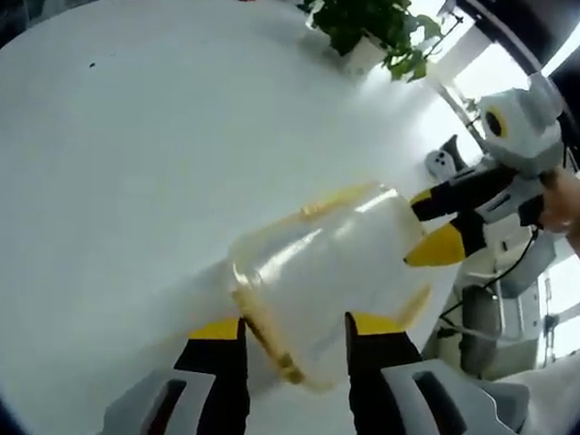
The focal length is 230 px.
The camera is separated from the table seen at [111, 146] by 17.0 cm.
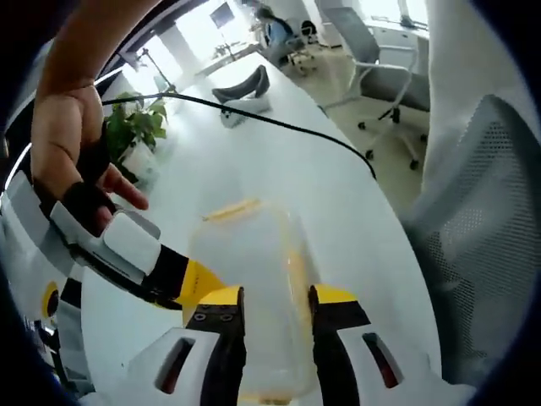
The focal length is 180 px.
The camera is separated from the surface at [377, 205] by 19.4 cm.
